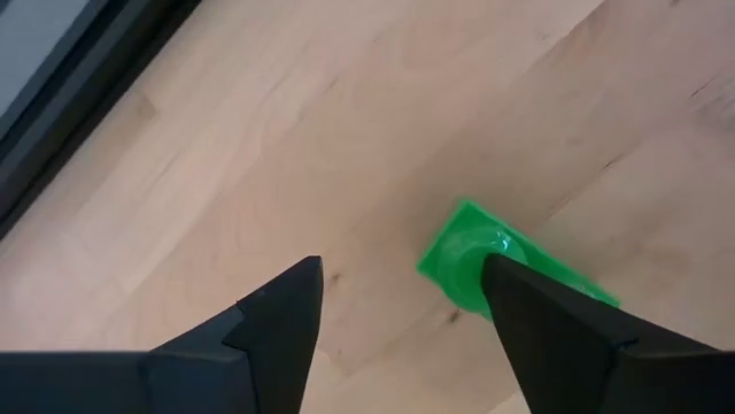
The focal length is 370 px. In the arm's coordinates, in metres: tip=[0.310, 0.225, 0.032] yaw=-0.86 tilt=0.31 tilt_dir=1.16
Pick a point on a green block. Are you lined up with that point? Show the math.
Green block: pixel (459, 260)
Going straight down, the gripper lands at: (409, 254)
Error right in the picture ≈ 0.017 m
Error up in the picture ≈ 0.003 m
Picture right, in the arm's axes = (cos(yaw), sin(yaw)) = (cos(-0.86), sin(-0.86)) = (0.652, -0.758)
Picture up, in the arm's axes = (-sin(yaw), cos(yaw)) = (0.758, 0.652)
Move = error right × picture right + error up × picture up = 0.017 × (0.652, -0.758) + 0.003 × (0.758, 0.652) = (0.013, -0.011) m
New position = tip + move = (0.310, 0.225) + (0.013, -0.011) = (0.323, 0.214) m
Length of the move = √(0.013² + (-0.011)²) = 0.017 m
Lined up (within 0.02 m)? 0.017 < 0.02, so yes
